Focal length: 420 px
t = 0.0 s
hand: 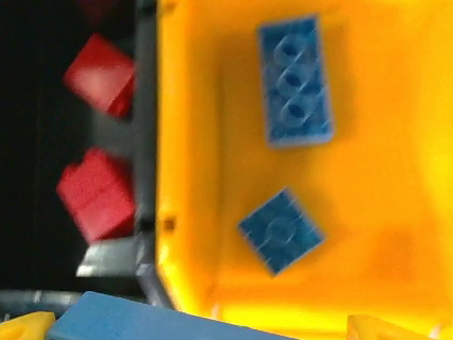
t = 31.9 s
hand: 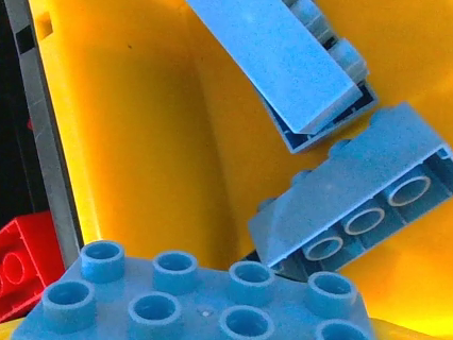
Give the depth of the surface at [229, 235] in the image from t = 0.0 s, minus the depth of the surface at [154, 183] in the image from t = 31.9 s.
9.5 centimeters
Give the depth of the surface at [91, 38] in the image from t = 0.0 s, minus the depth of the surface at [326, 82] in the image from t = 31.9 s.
13.9 centimeters
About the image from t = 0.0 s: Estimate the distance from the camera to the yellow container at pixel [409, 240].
21.5 centimeters
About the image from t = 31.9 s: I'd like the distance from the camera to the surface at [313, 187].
13.2 centimeters
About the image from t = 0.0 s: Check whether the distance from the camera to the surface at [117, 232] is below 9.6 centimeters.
No
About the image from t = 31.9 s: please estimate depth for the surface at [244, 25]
11.2 centimeters
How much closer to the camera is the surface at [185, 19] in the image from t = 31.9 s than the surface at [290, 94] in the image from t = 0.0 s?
3.4 centimeters
